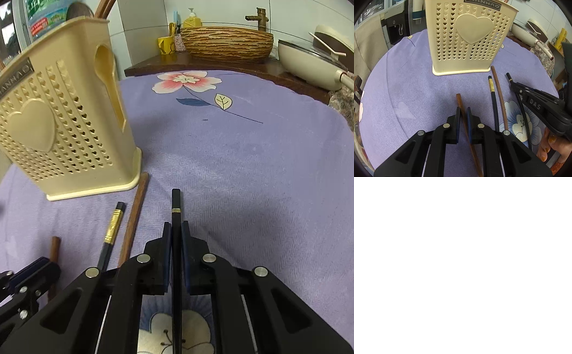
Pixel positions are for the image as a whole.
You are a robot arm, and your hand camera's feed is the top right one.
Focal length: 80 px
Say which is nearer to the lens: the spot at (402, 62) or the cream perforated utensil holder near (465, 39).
cream perforated utensil holder near (465, 39)
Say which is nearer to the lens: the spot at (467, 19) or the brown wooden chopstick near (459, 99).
spot at (467, 19)
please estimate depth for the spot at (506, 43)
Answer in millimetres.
331
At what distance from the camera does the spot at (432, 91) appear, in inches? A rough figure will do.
6
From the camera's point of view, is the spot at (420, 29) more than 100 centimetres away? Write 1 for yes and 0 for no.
0
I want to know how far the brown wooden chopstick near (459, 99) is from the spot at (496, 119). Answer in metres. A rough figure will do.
0.07
